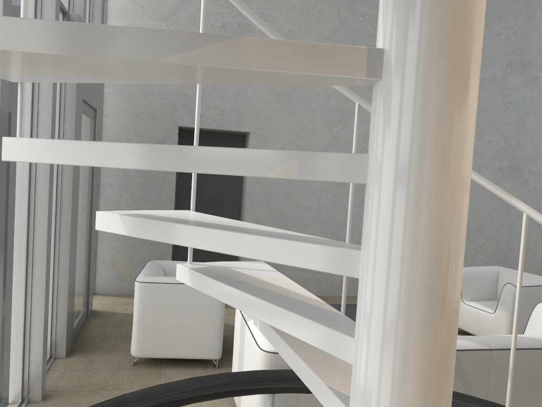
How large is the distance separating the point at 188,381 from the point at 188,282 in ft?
1.65

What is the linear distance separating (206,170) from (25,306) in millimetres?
2497

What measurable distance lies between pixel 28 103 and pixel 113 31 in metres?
2.33

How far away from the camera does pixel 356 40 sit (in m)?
6.18

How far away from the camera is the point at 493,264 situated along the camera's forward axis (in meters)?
6.85

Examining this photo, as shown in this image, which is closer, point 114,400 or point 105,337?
point 114,400

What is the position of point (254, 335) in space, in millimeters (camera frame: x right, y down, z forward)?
(-90, 712, 2540)

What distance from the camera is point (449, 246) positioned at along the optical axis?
0.86 m

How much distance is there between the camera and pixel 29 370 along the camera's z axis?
9.88ft

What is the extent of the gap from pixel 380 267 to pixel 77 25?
715 millimetres

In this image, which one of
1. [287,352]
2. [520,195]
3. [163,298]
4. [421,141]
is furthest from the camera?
[520,195]

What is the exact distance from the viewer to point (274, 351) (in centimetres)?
233

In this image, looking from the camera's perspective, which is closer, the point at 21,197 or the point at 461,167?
the point at 461,167

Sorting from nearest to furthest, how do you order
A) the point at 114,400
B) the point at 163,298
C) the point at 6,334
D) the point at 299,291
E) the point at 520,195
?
the point at 299,291, the point at 114,400, the point at 6,334, the point at 163,298, the point at 520,195

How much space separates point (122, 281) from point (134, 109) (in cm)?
209

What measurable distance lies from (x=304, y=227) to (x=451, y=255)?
5.34m

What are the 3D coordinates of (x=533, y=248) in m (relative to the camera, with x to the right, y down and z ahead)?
(3.91, 0.67, 6.98)

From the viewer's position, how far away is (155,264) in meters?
4.17

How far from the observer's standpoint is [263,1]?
232 inches

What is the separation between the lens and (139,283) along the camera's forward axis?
3599mm

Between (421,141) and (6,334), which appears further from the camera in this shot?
(6,334)

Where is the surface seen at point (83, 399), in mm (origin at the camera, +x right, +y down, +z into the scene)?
(-1237, 1297, 3104)

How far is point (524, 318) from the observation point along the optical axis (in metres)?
4.39
